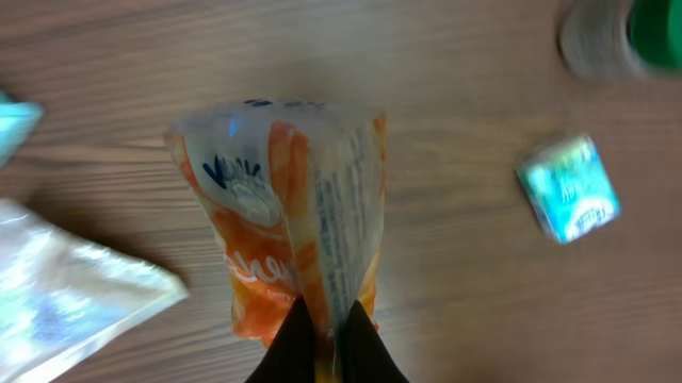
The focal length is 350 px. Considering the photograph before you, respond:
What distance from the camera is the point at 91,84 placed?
239 millimetres

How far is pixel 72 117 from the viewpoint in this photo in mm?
244

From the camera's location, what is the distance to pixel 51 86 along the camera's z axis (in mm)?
237

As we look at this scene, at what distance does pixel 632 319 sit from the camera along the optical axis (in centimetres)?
34.7

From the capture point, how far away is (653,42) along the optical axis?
19.1 cm

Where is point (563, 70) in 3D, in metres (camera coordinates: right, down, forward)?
(0.174, -0.092, 0.264)

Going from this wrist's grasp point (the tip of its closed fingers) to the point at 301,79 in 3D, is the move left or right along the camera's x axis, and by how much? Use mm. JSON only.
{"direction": "left", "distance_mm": 26}

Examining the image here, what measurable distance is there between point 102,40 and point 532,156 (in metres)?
0.331

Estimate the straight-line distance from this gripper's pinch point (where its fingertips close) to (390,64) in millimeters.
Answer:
206

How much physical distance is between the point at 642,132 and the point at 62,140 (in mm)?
454

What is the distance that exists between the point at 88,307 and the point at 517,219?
0.345 metres

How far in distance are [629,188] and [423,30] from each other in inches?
9.09

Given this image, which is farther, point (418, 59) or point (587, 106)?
point (587, 106)

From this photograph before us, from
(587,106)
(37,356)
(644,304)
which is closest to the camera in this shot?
(37,356)

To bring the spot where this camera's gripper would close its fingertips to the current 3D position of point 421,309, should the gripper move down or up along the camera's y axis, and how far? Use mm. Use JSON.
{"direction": "down", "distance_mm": 76}

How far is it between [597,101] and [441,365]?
0.277 metres

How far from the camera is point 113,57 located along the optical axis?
0.235 metres

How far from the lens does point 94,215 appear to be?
26.7 centimetres

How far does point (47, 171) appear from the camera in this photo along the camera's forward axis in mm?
254

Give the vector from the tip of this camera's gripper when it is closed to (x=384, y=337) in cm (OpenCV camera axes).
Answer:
(4.4, 10.6, 23.3)

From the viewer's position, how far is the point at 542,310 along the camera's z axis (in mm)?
334

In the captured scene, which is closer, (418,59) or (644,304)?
(418,59)

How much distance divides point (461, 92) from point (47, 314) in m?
0.329

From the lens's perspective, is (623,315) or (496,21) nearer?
(496,21)

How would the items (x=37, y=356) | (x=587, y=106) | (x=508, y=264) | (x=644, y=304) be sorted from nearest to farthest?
(x=37, y=356) → (x=587, y=106) → (x=508, y=264) → (x=644, y=304)

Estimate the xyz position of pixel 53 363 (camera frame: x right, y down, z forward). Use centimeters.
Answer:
(-21.3, 13.0, 25.7)

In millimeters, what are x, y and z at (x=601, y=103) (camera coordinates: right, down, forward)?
(211, -69, 274)
